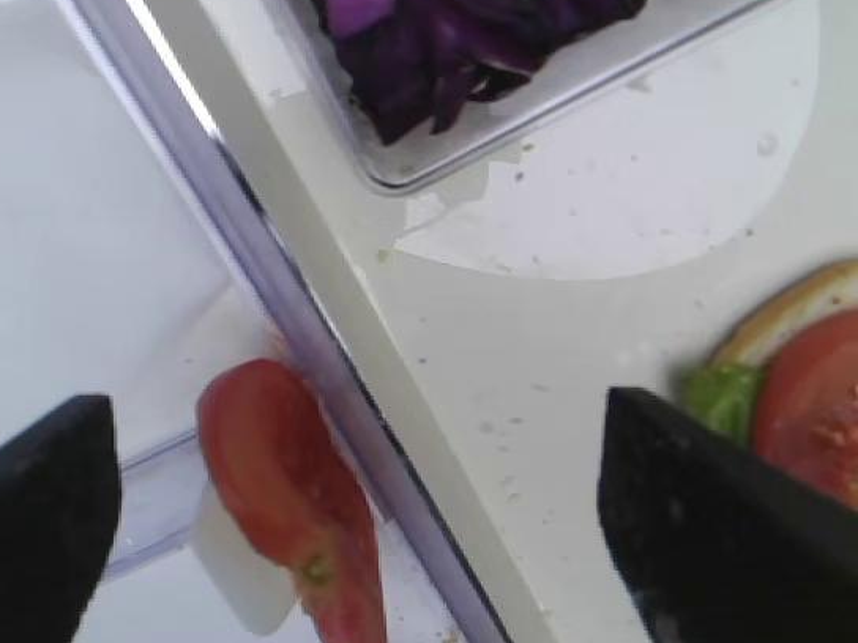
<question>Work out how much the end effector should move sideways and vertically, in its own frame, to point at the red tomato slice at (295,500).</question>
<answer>1.5 cm to the left; 5.0 cm down.</answer>
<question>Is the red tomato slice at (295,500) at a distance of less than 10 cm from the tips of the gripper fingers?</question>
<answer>Yes.</answer>
